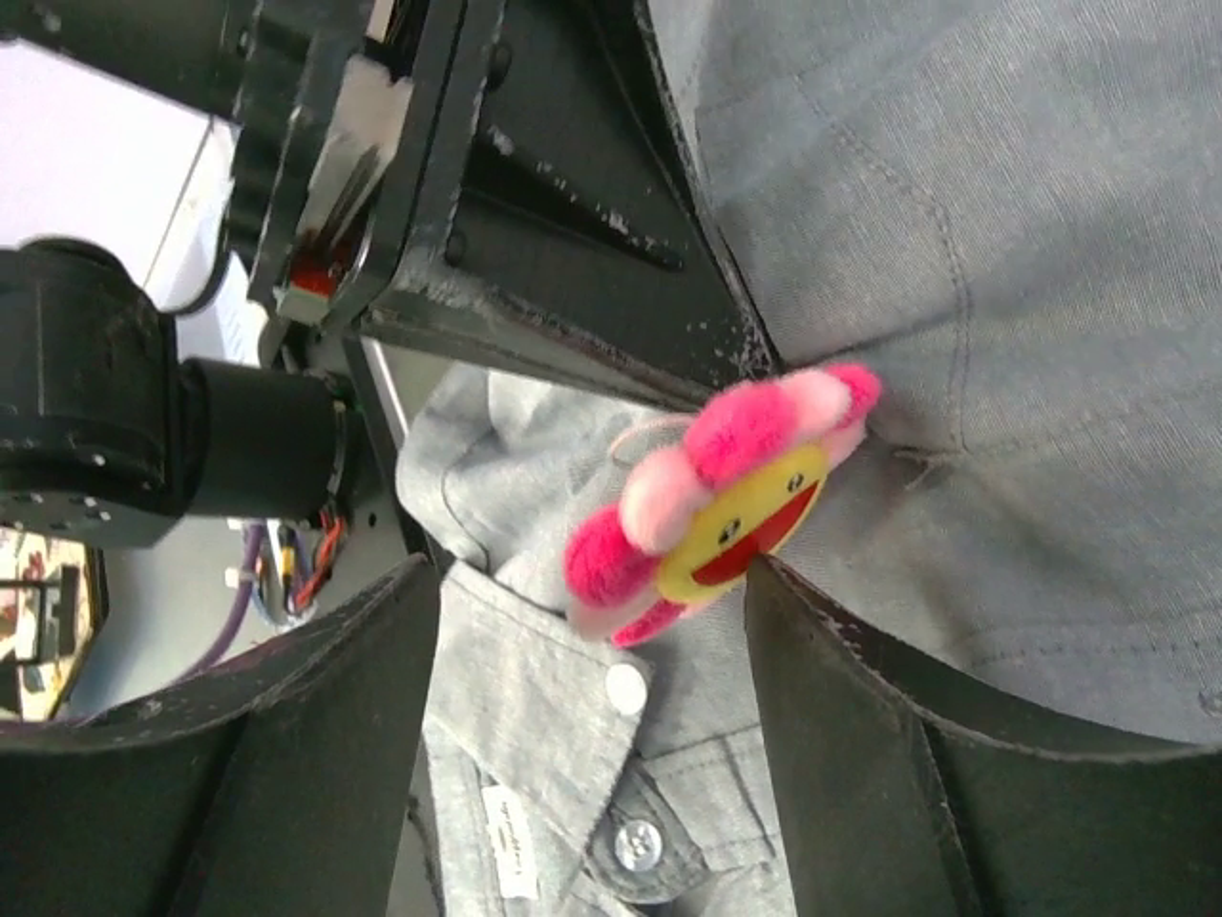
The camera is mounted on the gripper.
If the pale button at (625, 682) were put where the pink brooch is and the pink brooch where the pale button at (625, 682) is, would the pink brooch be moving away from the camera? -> yes
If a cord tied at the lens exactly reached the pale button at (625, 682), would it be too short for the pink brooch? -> no
